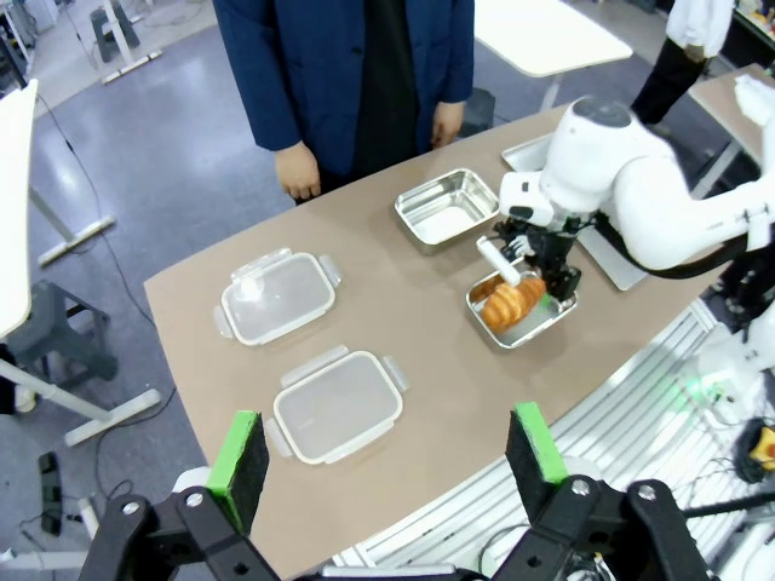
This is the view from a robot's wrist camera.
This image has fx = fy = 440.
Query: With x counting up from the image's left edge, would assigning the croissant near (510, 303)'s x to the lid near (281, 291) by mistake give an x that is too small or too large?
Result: too large
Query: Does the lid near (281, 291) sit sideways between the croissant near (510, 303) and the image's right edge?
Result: no
